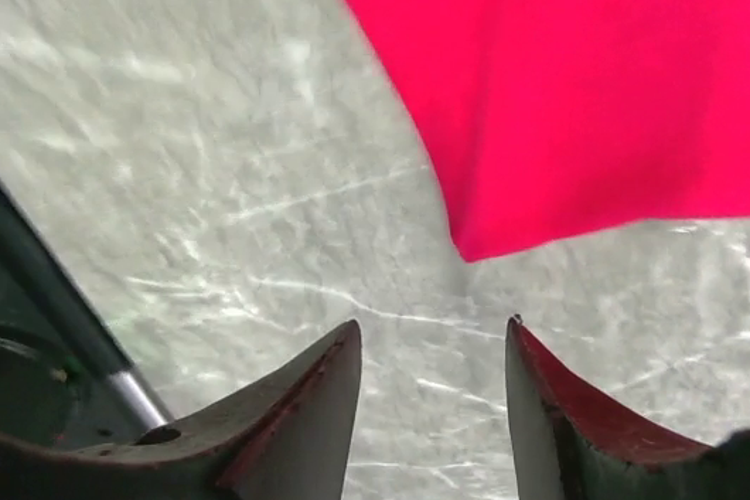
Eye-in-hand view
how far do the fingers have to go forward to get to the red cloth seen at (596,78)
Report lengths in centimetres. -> About 10.8 cm
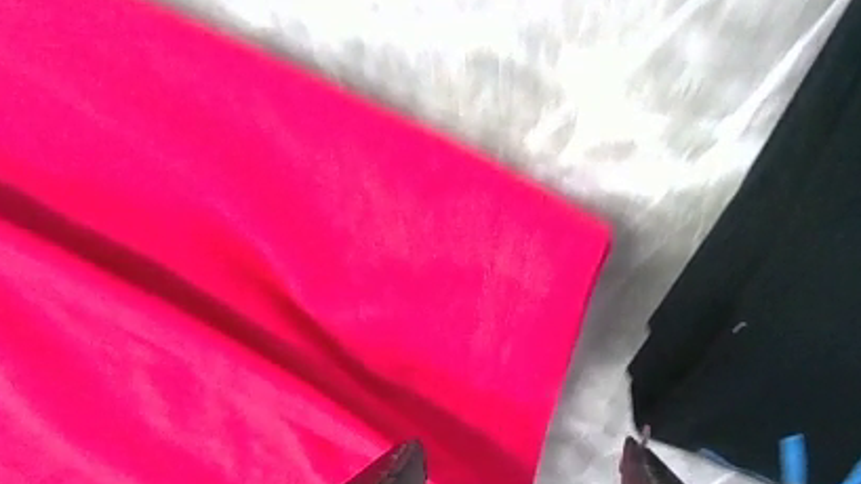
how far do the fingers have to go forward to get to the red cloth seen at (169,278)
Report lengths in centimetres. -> About 5.6 cm
